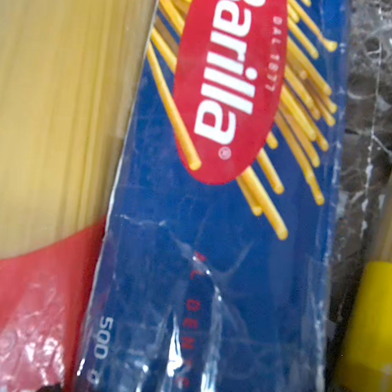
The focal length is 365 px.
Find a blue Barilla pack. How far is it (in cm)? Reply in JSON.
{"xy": [217, 226], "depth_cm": 9.4}
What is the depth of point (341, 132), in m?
0.112
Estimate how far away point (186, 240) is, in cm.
9.3
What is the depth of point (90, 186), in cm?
11.3
